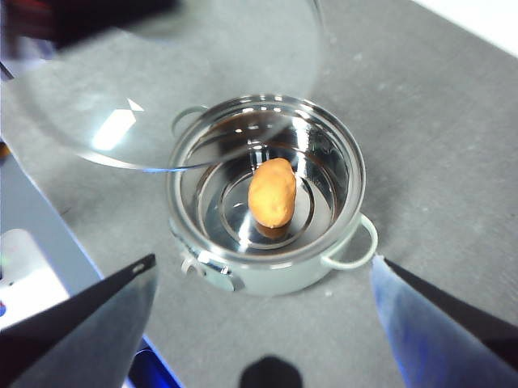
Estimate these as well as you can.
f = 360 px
- gripper pushed 0.52 meters where it points... still short of the orange-brown potato?
1) No
2) Yes
- 1)
- gripper pushed 0.1 meters where it points... still short of the pot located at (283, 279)?
1) No
2) Yes
- 2)
- From the wrist cam's point of view, where is the pot relative to the gripper's aim, horizontally and vertically?
1) left by 0.021 meters / down by 0.167 meters
2) right by 0.021 meters / up by 0.167 meters
3) right by 0.021 meters / down by 0.167 meters
4) left by 0.021 meters / up by 0.167 meters
- 3)
- How far should you strafe to line up with the orange-brown potato, in m?
- right by 0.009 meters
